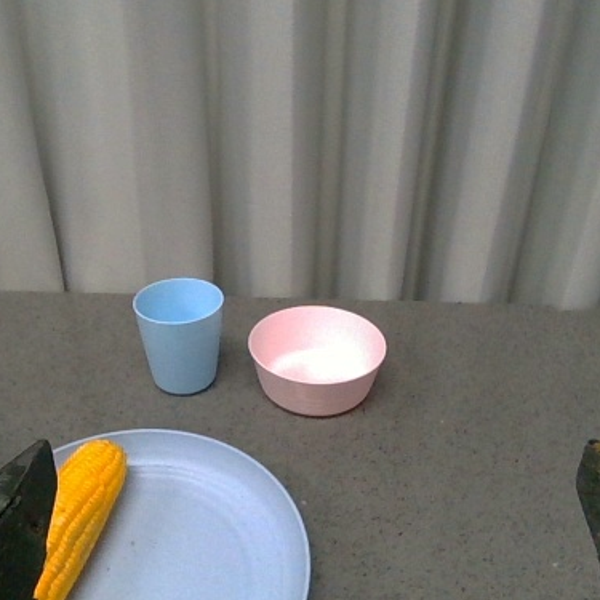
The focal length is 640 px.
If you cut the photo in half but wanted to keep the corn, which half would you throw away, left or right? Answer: Right
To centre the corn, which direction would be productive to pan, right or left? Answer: Left
